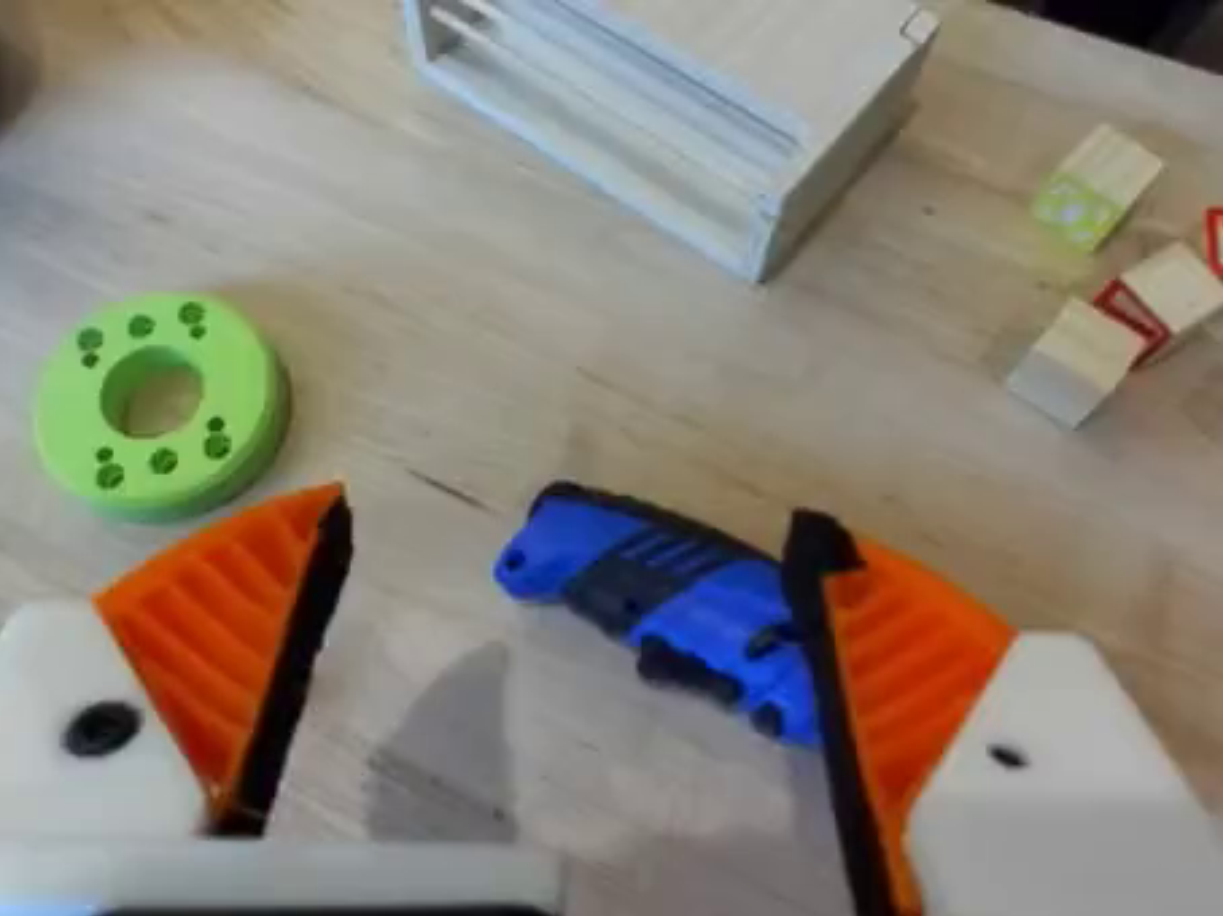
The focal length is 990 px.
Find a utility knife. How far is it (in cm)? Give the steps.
Position in the image: (664, 610)
Endpoints: (645, 677), (714, 528)
Size in the image = sqrt((714 - 645)^2 + (677 - 528)^2) = 164 px
Physical size: about 5.3 cm
Depth = focal length * physical size / size in the image = 990 * 5.3 / 164 = 32.0 cm
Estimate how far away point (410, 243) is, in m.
0.404
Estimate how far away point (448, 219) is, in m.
0.408
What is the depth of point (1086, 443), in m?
0.365
